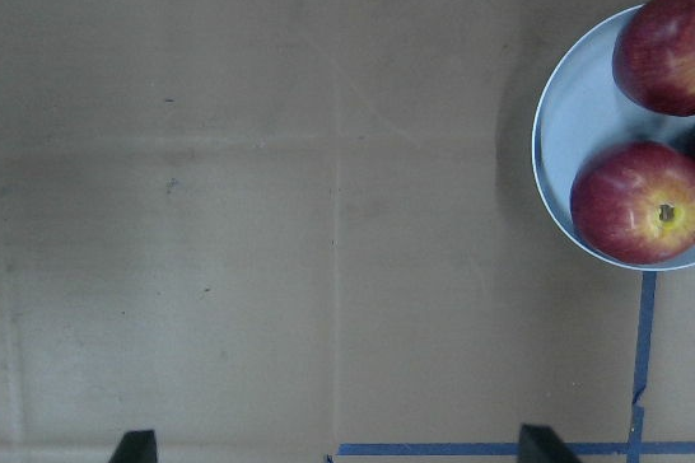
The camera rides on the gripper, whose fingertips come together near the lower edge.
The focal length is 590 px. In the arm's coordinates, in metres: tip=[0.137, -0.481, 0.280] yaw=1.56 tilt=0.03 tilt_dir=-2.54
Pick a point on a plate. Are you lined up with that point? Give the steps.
Plate: at (561, 139)
Spot straight below the gripper: (315, 277)
Gap right in the picture: about 0.176 m
Gap up in the picture: about 0.097 m
Picture right, in the arm's axes = (cos(yaw), sin(yaw)) = (cos(1.56), sin(1.56)) = (0.011, 1.000)
Picture up, in the arm's axes = (-sin(yaw), cos(yaw)) = (-1.000, 0.011)
Move = gap right * picture right + gap up * picture up = 0.176 * (0.011, 1.000) + 0.097 * (-1.000, 0.011) = (-0.095, 0.177) m
Goal = tip + move = (0.137, -0.481) + (-0.095, 0.177) = (0.042, -0.304) m
Length of the move = sqrt((-0.095)^2 + 0.177^2) = 0.201 m
Lined up (within 0.02 m)? 0.201 >= 0.02, so no
